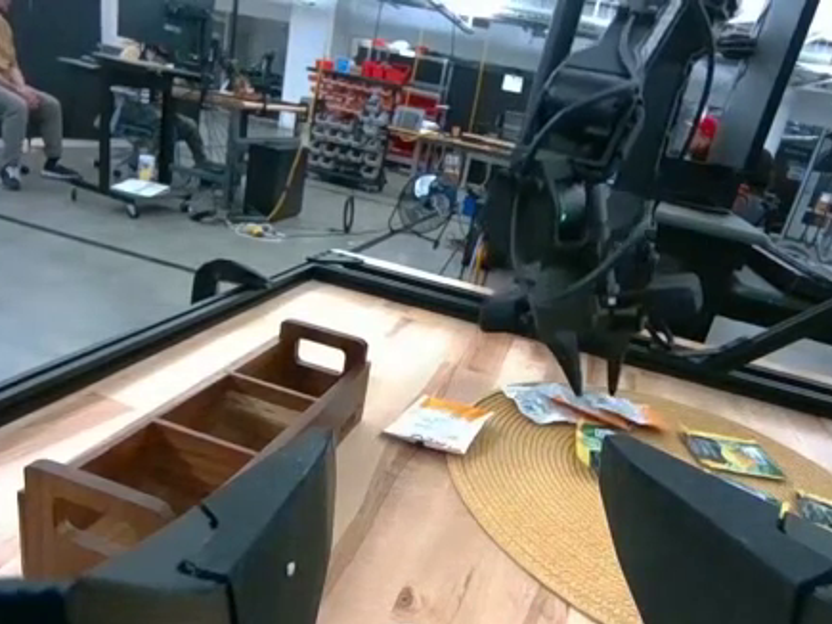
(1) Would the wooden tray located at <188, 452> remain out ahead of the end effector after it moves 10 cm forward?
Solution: yep
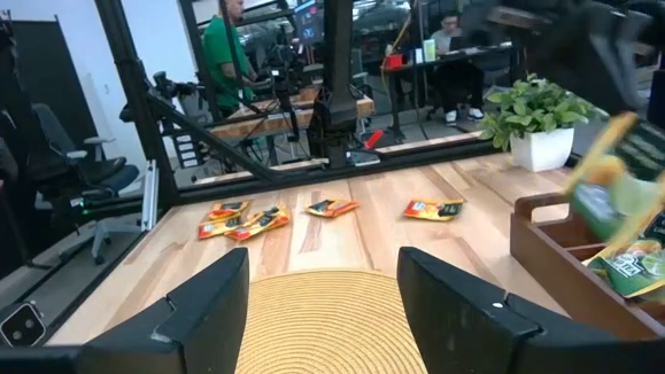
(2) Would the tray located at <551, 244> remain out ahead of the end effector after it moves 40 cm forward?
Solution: nope
